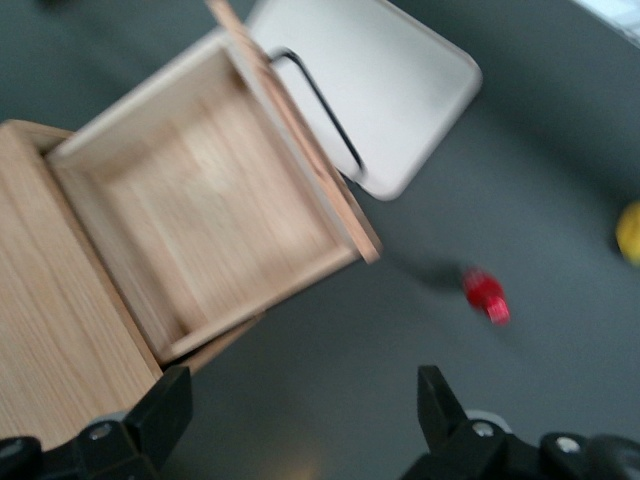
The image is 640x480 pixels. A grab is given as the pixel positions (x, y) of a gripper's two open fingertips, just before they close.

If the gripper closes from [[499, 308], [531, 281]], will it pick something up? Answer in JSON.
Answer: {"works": false, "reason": "finger_hits_object"}

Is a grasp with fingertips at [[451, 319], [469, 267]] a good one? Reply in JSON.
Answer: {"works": false, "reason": "misses"}

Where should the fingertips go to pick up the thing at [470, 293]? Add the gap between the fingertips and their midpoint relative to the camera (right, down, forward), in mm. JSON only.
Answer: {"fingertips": [[472, 310], [505, 285]], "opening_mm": 54, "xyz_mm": [221, 78, 516]}

